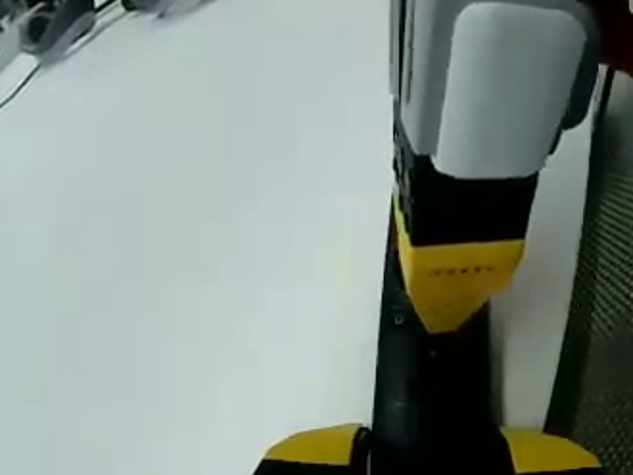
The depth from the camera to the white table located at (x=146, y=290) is 18.9cm.
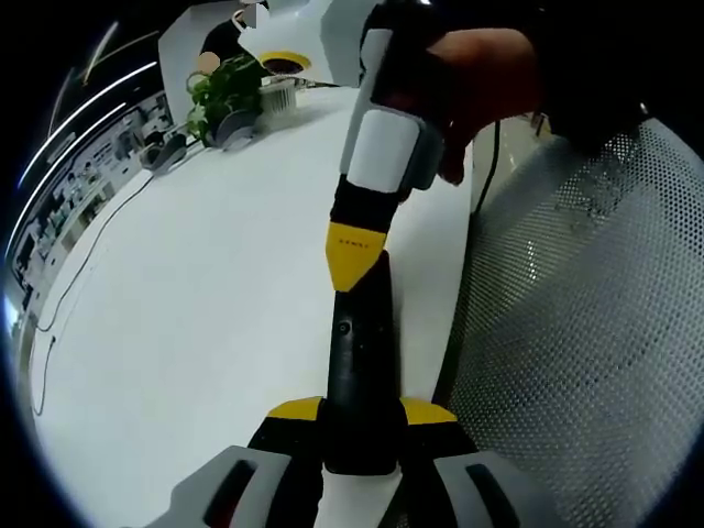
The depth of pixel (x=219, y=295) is 17.0cm.
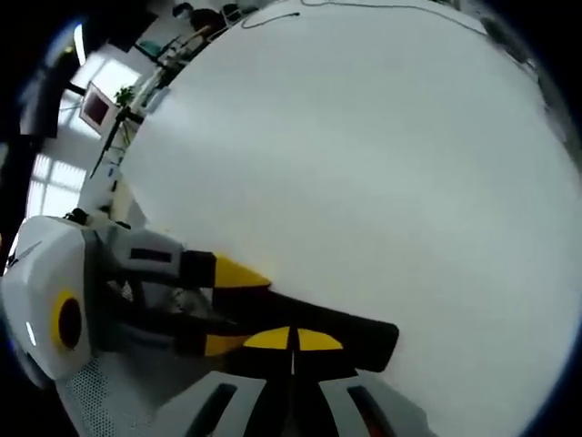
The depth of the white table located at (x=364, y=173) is 13.8cm.
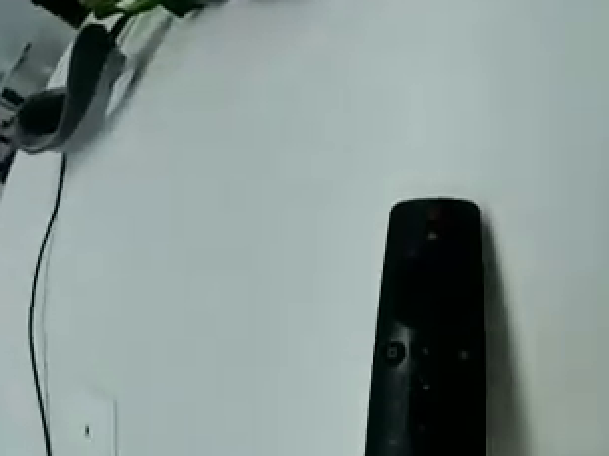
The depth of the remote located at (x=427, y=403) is 11.0cm.
